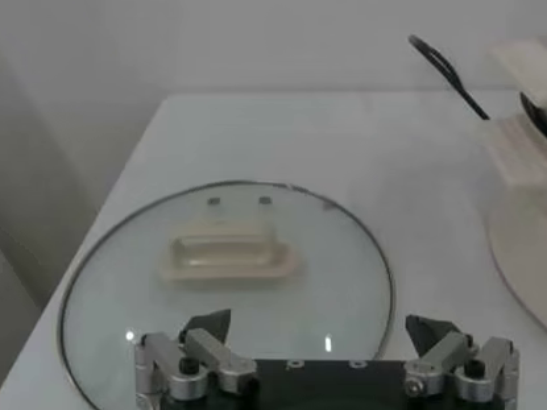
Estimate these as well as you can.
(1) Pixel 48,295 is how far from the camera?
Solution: Approximately 39.1 inches.
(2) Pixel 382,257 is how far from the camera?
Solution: Approximately 15.4 inches.
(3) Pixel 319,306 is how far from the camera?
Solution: Approximately 13.9 inches.
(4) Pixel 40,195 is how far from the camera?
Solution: Approximately 31.6 inches.
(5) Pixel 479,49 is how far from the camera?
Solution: Approximately 23.7 inches.
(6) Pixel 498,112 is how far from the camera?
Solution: Approximately 23.6 inches.
